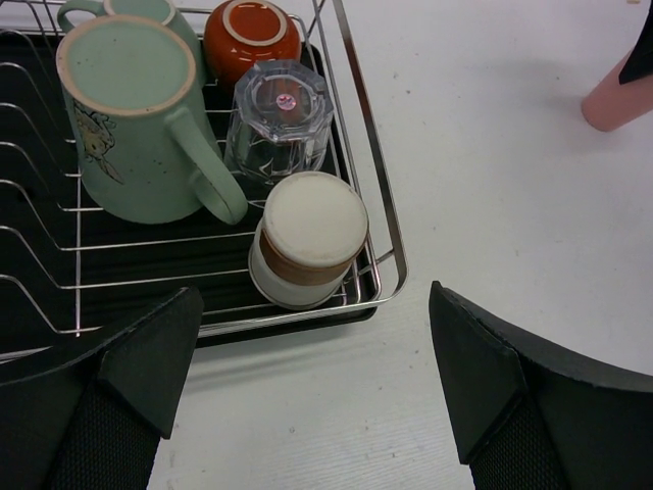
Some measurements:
The orange cup @ [252, 36] lies roughly 0.26 meters from the fingertips.
The camera is separated from the large teal mug @ [128, 112] by 0.21 meters.
